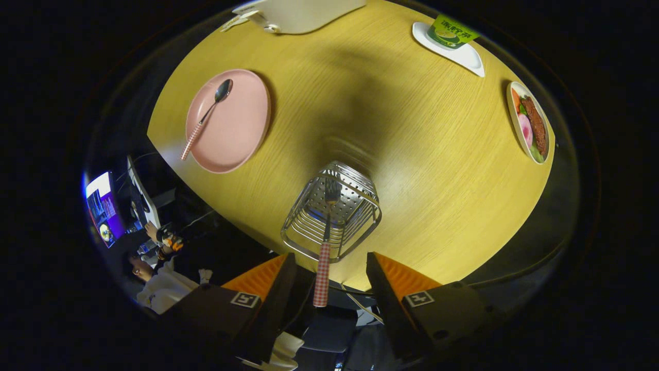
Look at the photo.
The pink plate near 242,133 is how far from the camera in meters? Round it.
=> 0.23 m
Determine whether the point at 400,205 is located at a distance greater than 0.17 m from the camera.
=> Yes
distance from camera to the yellow wooden table near 421,154 in meters? Round it.
=> 0.21 m
Camera-to-spoon near 205,116 range in meters? Round it.
=> 0.22 m
